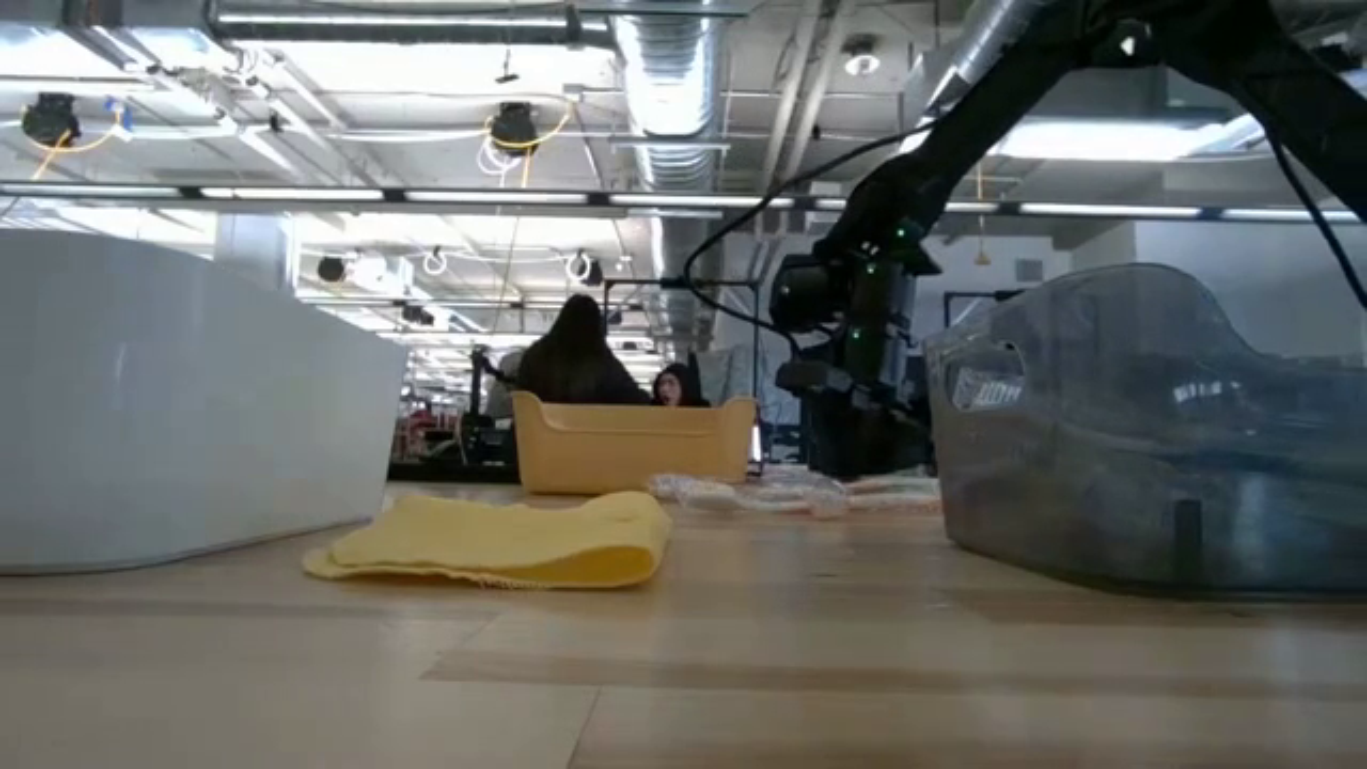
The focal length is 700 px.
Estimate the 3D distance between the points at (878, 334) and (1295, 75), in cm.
30.5
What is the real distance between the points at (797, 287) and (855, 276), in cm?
5.6
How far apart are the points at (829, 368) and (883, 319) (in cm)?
9.2
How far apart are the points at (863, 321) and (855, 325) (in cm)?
0.8
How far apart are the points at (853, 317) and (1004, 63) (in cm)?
23.0
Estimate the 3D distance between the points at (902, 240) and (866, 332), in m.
0.095
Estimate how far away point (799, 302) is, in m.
0.648
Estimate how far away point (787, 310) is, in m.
0.662
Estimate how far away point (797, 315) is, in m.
0.658
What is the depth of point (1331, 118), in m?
0.423
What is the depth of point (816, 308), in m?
0.641
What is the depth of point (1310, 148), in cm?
43.1
